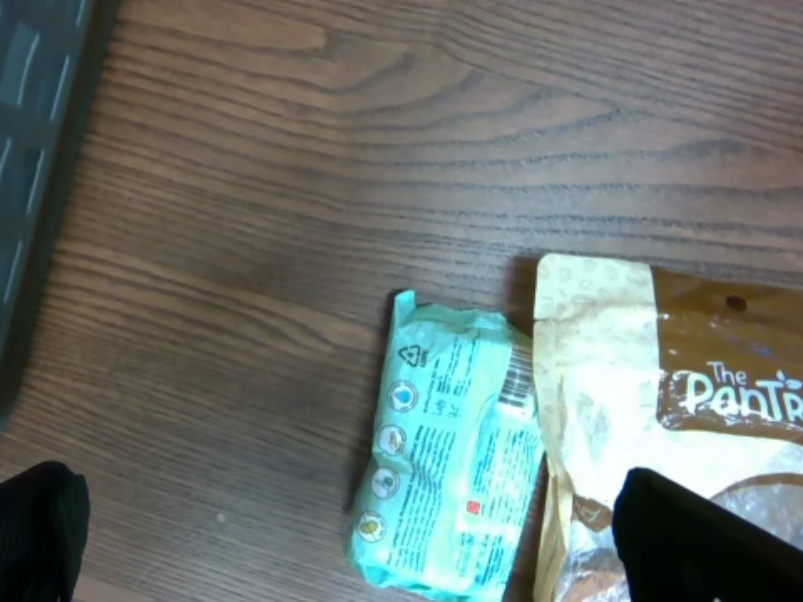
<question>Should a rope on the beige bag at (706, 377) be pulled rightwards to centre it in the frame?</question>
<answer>no</answer>
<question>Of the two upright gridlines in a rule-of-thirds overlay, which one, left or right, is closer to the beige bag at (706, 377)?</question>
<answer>right</answer>
